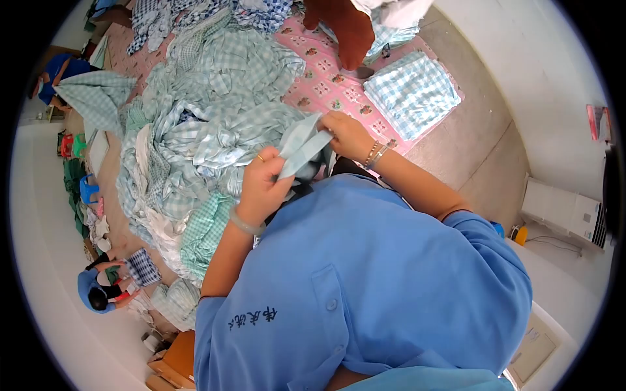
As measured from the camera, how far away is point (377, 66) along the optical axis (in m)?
1.25

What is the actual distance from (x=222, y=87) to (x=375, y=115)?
42.42 inches

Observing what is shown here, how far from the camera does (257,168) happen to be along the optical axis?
26.1cm

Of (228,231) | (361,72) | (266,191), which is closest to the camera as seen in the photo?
(266,191)

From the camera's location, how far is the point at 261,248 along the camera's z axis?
0.885ft

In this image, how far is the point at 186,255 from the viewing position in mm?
949

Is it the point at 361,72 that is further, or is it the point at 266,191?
the point at 361,72

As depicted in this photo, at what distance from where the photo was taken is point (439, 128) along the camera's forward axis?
148.0 cm

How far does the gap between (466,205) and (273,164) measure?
189.5cm

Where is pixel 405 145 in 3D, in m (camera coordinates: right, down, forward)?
(0.624, -0.345, 1.252)

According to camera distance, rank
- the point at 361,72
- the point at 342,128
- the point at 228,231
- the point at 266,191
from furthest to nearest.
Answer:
the point at 361,72, the point at 342,128, the point at 228,231, the point at 266,191

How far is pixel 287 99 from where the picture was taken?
122.7cm

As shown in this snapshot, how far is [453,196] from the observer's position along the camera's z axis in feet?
1.03

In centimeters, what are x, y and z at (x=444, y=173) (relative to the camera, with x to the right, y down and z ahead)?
(114.0, -20.1, 149.3)

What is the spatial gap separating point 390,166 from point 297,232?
0.672ft

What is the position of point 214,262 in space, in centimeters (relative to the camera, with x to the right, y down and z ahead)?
(-17.5, 11.6, 30.1)

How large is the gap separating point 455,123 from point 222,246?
2.03 meters

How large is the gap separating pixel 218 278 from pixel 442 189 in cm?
42.3

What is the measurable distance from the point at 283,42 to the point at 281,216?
1418 millimetres

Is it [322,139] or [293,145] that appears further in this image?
[322,139]

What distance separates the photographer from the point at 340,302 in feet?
0.55

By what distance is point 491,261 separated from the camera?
13.0 centimetres
